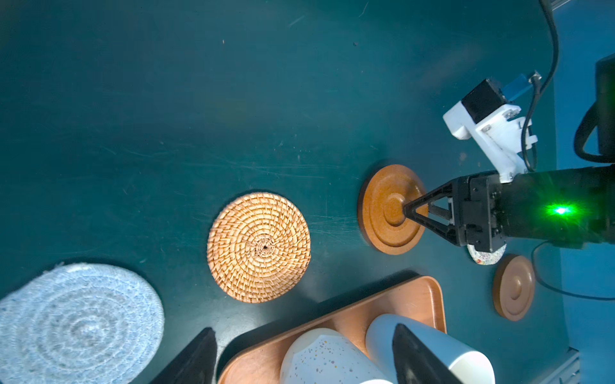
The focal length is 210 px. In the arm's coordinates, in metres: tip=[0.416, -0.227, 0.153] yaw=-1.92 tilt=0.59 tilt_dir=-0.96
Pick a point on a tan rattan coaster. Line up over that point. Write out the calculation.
Tan rattan coaster: pixel (259, 234)
Spot straight below the gripper: (253, 265)
Offset right in the picture ≈ 0.006 m
Offset up in the picture ≈ 0.030 m
Picture right, in the arm's axes = (cos(yaw), sin(yaw)) = (cos(-1.92), sin(-1.92)) = (-0.342, -0.940)
Picture up, in the arm's axes = (-sin(yaw), cos(yaw)) = (0.940, -0.342)
Move = offset right · picture right + offset up · picture up = 0.006 · (-0.342, -0.940) + 0.030 · (0.940, -0.342) = (0.026, -0.016) m
Target = tip + move = (0.416, -0.227) + (0.026, -0.016) = (0.442, -0.243) m
Distance to move = √(0.026² + (-0.016)²) = 0.031 m
Lined up before the move (within 0.02 m)? 0.031 ≥ 0.02, so no
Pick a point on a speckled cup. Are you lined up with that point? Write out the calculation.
Speckled cup: pixel (323, 359)
Spot straight below the gripper: (253, 265)
Offset right in the picture ≈ 0.054 m
Offset up in the picture ≈ -0.071 m
Picture right, in the arm's axes = (cos(yaw), sin(yaw)) = (cos(-1.92), sin(-1.92)) = (-0.342, -0.940)
Picture up, in the arm's axes = (-sin(yaw), cos(yaw)) = (0.940, -0.342)
Move = offset right · picture right + offset up · picture up = 0.054 · (-0.342, -0.940) + (-0.071) · (0.940, -0.342) = (-0.085, -0.026) m
Target = tip + move = (0.416, -0.227) + (-0.085, -0.026) = (0.331, -0.253) m
Distance to move = √((-0.085)² + (-0.026)²) = 0.089 m
Lined up (within 0.02 m)? 0.089 ≥ 0.02, so no
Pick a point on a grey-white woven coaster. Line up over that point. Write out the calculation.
Grey-white woven coaster: pixel (82, 322)
Spot straight below the gripper: (253, 265)
Offset right in the picture ≈ -0.134 m
Offset up in the picture ≈ -0.030 m
Picture right, in the arm's axes = (cos(yaw), sin(yaw)) = (cos(-1.92), sin(-1.92)) = (-0.342, -0.940)
Picture up, in the arm's axes = (-sin(yaw), cos(yaw)) = (0.940, -0.342)
Move = offset right · picture right + offset up · picture up = -0.134 · (-0.342, -0.940) + (-0.030) · (0.940, -0.342) = (0.018, 0.136) m
Target = tip + move = (0.416, -0.227) + (0.018, 0.136) = (0.434, -0.091) m
Distance to move = √(0.018² + 0.136²) = 0.137 m
Lined up before the move (within 0.02 m)? 0.137 ≥ 0.02, so no
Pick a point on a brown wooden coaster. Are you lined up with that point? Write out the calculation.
Brown wooden coaster: pixel (391, 232)
Spot straight below the gripper: (253, 265)
Offset right in the picture ≈ 0.176 m
Offset up in the picture ≈ 0.026 m
Picture right, in the arm's axes = (cos(yaw), sin(yaw)) = (cos(-1.92), sin(-1.92)) = (-0.342, -0.940)
Picture up, in the arm's axes = (-sin(yaw), cos(yaw)) = (0.940, -0.342)
Move = offset right · picture right + offset up · picture up = 0.176 · (-0.342, -0.940) + 0.026 · (0.940, -0.342) = (-0.036, -0.174) m
Target = tip + move = (0.416, -0.227) + (-0.036, -0.174) = (0.380, -0.401) m
Distance to move = √((-0.036)² + (-0.174)²) = 0.178 m
Lined up (within 0.02 m)? 0.178 ≥ 0.02, so no
